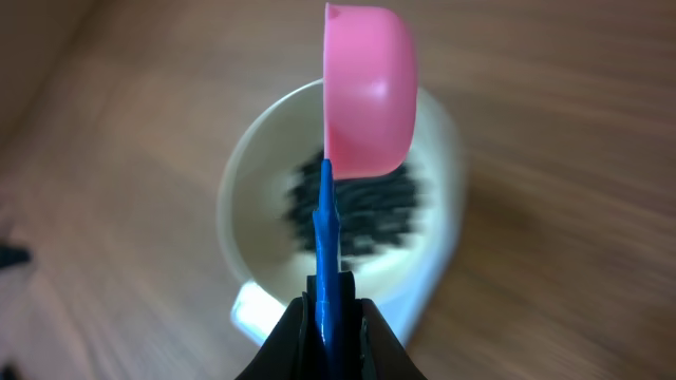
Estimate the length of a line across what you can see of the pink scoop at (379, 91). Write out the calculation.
Physical size ≈ 3.4 cm
Endpoints: (323, 91), (416, 91)
Size in pixels = 416 - 323 = 93 px
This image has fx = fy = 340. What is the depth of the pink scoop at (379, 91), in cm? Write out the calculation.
Depth = focal length * physical size / size in pixels = 340 * 3.4 / 93 = 12.4 cm
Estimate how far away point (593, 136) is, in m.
0.262
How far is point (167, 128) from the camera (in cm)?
48.1
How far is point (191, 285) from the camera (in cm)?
38.1
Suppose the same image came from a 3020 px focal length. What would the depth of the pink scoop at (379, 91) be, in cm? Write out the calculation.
Depth = focal length * physical size / size in pixels = 3020 * 3.4 / 93 = 110.4 cm
